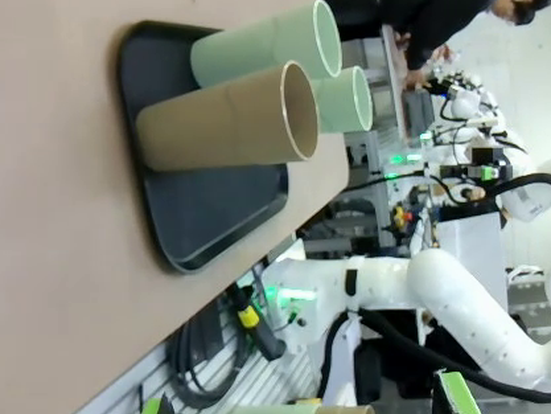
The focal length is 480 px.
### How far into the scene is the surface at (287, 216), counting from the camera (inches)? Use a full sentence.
Measured from the camera, the surface at (287, 216) is 29.6 inches away.

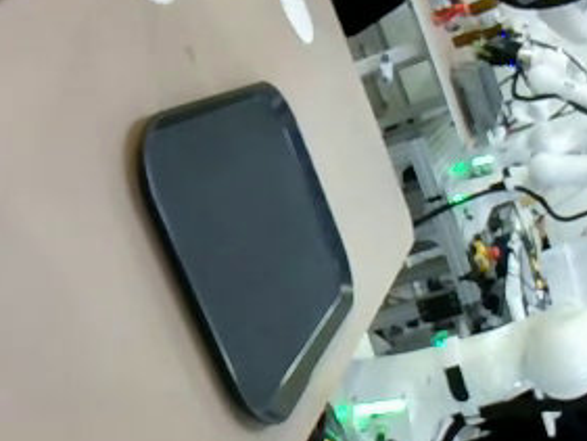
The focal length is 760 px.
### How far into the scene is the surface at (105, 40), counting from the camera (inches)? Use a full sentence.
Measured from the camera, the surface at (105, 40) is 21.7 inches away.

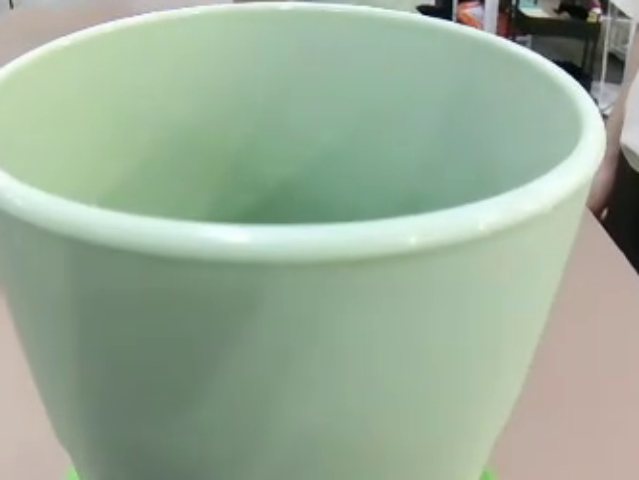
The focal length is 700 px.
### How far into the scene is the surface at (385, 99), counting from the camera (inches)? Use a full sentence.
Measured from the camera, the surface at (385, 99) is 4.5 inches away.

